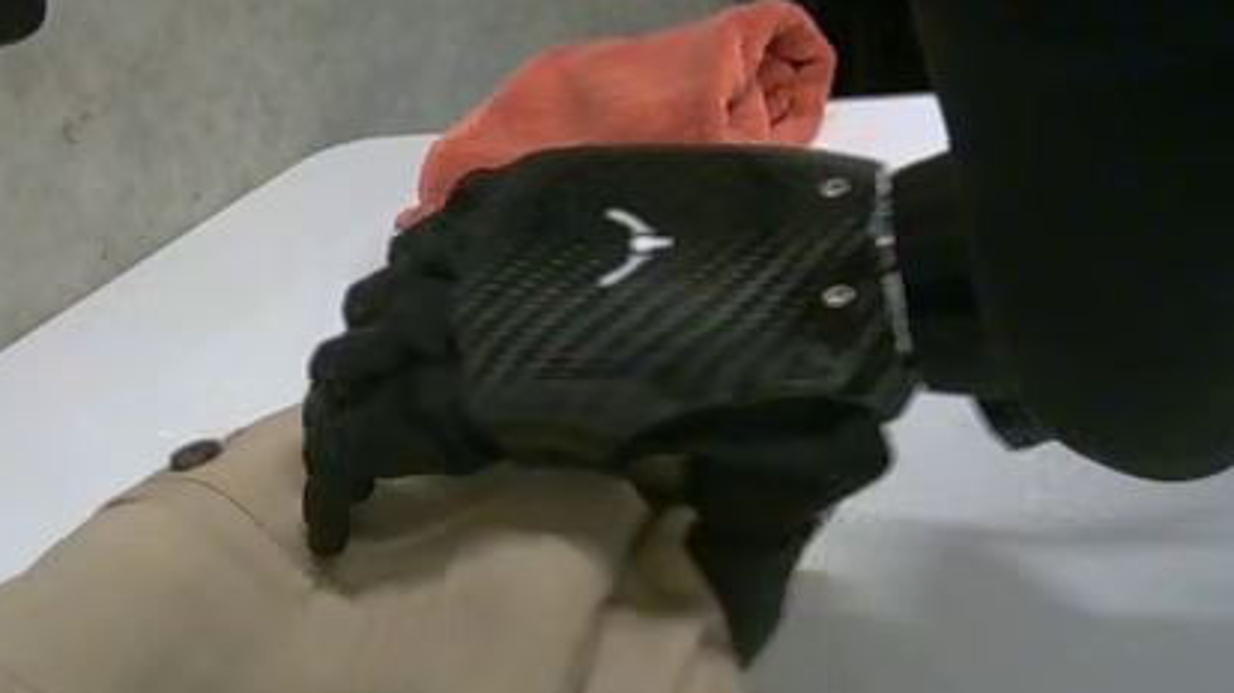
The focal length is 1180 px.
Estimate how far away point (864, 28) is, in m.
1.801
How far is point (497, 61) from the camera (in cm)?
120.8
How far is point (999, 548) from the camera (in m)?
0.352
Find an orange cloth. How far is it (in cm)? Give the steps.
Position in the image: (637, 91)
Opposite edges: (434, 143), (835, 61)
Span in the image = √((835 - 434)² + (143 - 61)²) = 409 px
Real span ≈ 23.1 cm
Distance = focal length · real span / span in the image = 1180 · 23.1 / 409 = 66.6 cm
